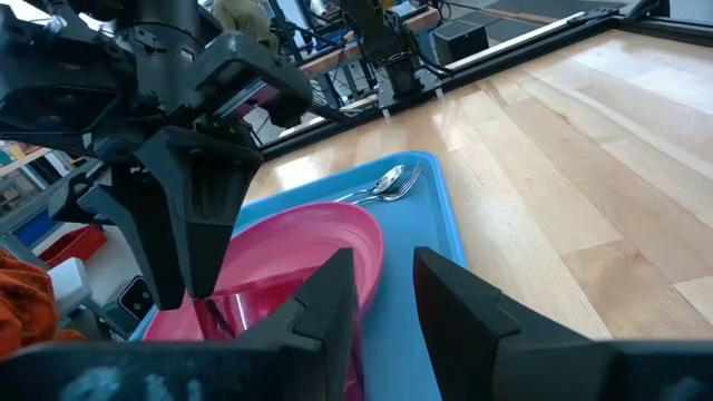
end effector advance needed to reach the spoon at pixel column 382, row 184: 35.2 cm
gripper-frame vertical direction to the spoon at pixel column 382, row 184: down
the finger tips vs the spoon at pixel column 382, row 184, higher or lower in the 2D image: lower
